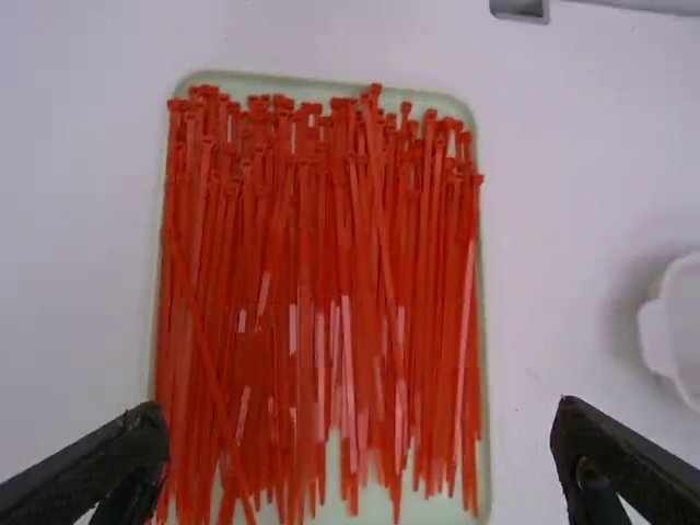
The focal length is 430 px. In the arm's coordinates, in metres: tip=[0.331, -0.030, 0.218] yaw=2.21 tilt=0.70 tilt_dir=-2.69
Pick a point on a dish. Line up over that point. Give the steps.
Dish: at (678, 327)
Going straight down, the gripper lands at: (312, 380)
Error right in the image ≈ 0.342 m
Error up in the image ≈ 0.044 m
Image right, in the arm's axes = (cos(yaw), sin(yaw)) = (cos(2.21), sin(2.21)) = (-0.597, 0.803)
Image up, in the arm's axes = (-sin(yaw), cos(yaw)) = (-0.803, -0.597)
Move = error right · image right + error up · image up = 0.342 · (-0.597, 0.803) + 0.044 · (-0.803, -0.597) = (-0.240, 0.248) m
New position = tip + move = (0.331, -0.030) + (-0.240, 0.248) = (0.091, 0.218) m
Length of the move = √((-0.240)² + 0.248²) = 0.345 m
Lined up before the move (within 0.02 m)? 0.345 ≥ 0.02, so no
